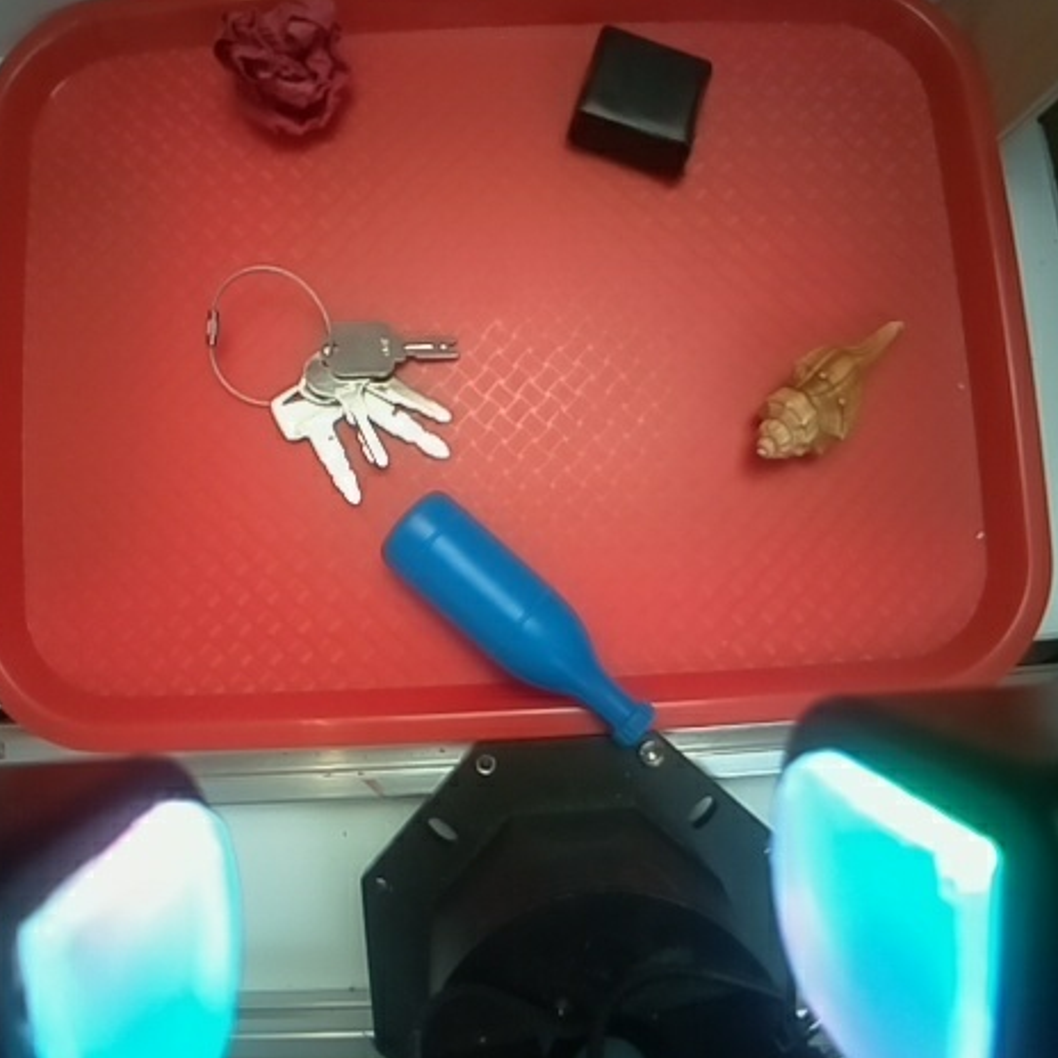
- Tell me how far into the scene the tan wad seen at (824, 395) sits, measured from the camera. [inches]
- Around 10.4 inches.
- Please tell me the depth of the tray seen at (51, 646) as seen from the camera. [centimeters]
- Somewhere near 28.8 centimeters.
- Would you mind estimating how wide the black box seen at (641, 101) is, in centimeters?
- Maybe 4.6 centimeters.
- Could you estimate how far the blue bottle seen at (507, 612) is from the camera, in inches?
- Its depth is about 10.2 inches.
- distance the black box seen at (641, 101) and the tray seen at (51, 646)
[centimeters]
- ~31.5 centimeters
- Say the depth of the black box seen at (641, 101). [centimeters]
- About 28.8 centimeters.
